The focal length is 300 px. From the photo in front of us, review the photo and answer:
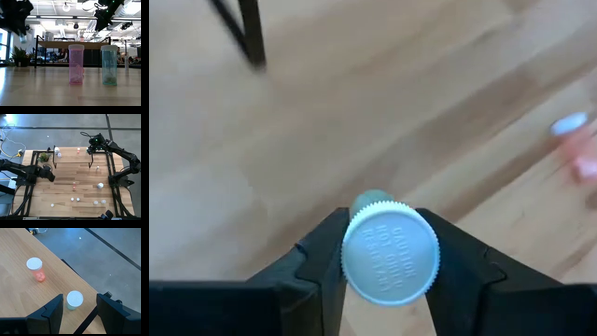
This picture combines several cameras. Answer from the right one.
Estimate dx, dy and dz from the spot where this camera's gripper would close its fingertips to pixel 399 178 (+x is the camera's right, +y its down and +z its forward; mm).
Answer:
(17, -11, 143)

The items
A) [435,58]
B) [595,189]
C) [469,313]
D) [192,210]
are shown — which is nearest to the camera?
[469,313]

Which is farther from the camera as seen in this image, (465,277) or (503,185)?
(503,185)

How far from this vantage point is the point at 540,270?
0.909 ft

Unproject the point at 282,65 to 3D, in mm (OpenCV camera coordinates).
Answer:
(-73, -82, 239)

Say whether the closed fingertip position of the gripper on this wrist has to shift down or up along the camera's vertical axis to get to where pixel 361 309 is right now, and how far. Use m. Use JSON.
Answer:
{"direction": "down", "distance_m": 0.090}

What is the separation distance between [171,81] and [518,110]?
29.6cm

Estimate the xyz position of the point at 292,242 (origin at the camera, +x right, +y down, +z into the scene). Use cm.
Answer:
(-6.1, 5.7, 22.5)

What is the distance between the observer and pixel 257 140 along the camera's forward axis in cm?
22.7

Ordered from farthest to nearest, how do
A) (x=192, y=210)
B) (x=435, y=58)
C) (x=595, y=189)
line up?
1. (x=595, y=189)
2. (x=435, y=58)
3. (x=192, y=210)

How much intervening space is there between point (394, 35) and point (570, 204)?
0.229 metres

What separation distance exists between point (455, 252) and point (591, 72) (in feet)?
1.127

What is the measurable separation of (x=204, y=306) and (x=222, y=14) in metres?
0.260

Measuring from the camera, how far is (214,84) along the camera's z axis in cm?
22.4

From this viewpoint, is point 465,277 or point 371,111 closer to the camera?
point 465,277

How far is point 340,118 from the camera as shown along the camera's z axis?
0.807 feet

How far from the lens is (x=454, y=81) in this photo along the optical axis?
278 mm

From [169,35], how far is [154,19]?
1.6 centimetres

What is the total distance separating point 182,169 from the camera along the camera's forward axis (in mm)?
211

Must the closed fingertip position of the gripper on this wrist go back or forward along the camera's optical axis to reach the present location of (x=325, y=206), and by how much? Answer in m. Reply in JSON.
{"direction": "forward", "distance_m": 0.125}

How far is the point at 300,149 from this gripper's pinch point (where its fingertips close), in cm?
14.4

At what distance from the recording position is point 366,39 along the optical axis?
0.853ft

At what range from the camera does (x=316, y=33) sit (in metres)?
0.249

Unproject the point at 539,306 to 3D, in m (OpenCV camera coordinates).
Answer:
(0.025, 0.020, 0.045)

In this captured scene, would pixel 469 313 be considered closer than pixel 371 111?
Yes

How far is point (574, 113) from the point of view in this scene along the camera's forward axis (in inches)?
12.12

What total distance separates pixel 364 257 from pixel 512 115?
259 millimetres
